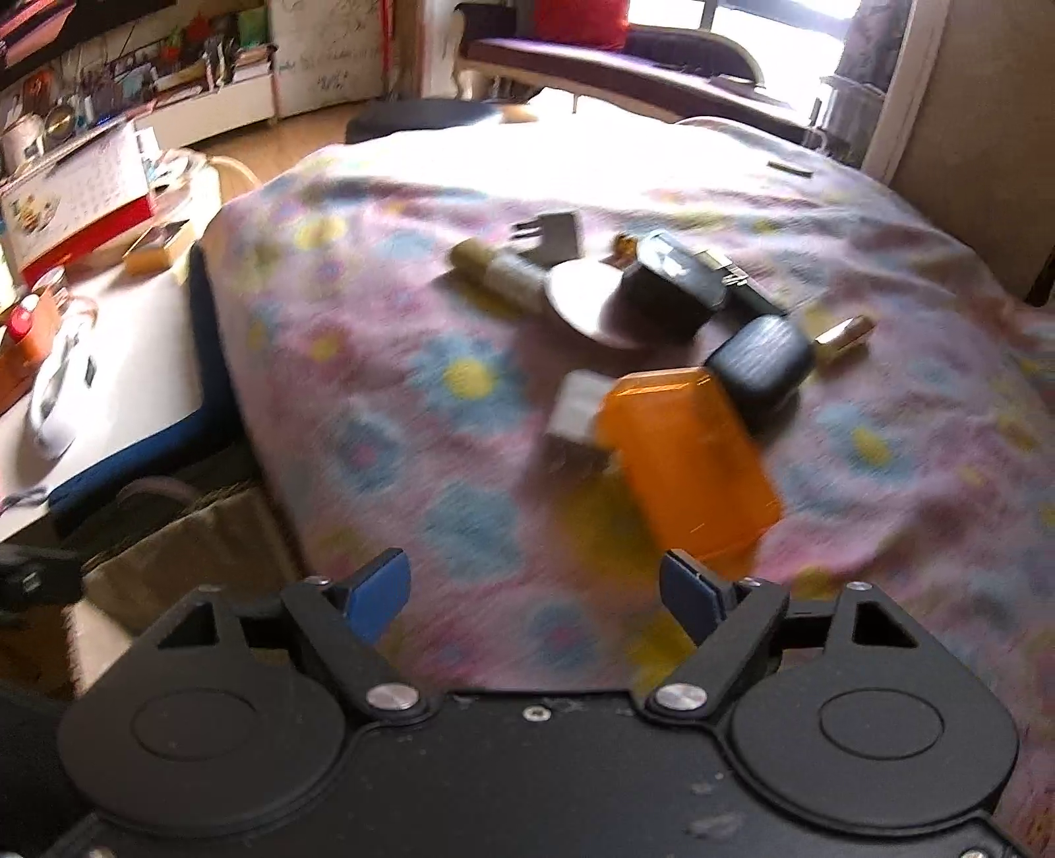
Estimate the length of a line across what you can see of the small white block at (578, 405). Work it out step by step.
Physical size ≈ 2.0 cm
Edges: (557, 398), (598, 412)
Size in pixels = sqrt((598 - 557)^2 + (412 - 398)^2) = 43 px
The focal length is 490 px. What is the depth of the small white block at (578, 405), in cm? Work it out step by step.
Depth = focal length * physical size / size in pixels = 490 * 2.0 / 43 = 22.8 cm
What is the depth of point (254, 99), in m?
1.655
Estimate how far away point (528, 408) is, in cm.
24.5
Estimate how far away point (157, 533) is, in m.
0.244
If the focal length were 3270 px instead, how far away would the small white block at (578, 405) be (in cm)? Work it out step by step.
Depth = focal length * physical size / size in pixels = 3270 * 2.0 / 43 = 152.1 cm
